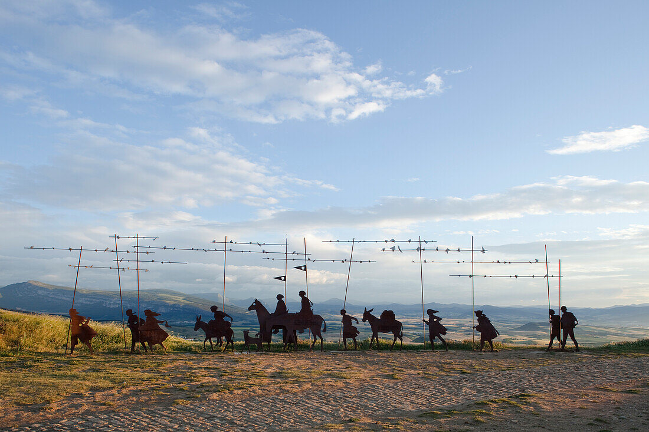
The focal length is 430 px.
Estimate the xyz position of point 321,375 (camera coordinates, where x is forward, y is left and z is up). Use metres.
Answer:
(12.84, 0.10, -4.75)

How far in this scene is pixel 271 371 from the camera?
13.4 m

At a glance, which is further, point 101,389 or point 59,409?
point 101,389

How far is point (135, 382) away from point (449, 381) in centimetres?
845

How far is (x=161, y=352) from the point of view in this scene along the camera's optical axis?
701 inches

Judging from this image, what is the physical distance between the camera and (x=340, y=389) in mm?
10805

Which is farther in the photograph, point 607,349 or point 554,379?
point 607,349

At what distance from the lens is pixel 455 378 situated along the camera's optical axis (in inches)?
491

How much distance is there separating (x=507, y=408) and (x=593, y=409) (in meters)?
1.80

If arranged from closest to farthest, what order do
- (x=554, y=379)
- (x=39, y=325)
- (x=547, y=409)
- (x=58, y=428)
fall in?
(x=58, y=428)
(x=547, y=409)
(x=554, y=379)
(x=39, y=325)

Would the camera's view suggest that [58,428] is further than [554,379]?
No

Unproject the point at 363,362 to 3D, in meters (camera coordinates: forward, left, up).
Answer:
(16.06, -1.44, -5.46)

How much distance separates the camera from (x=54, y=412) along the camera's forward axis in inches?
334

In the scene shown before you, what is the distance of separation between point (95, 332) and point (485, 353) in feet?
53.5

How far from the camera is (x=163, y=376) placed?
12.1 metres

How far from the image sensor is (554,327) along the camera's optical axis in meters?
19.8

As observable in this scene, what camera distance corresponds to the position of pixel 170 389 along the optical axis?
10453 mm

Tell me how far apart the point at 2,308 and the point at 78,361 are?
16023 millimetres

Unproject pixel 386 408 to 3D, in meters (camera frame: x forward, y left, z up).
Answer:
(9.12, -1.32, -4.09)

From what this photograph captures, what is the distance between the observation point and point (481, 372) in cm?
1345

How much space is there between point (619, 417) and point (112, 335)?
2097 centimetres

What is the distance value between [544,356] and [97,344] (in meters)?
19.7

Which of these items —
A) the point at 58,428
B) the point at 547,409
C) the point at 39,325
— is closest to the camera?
the point at 58,428
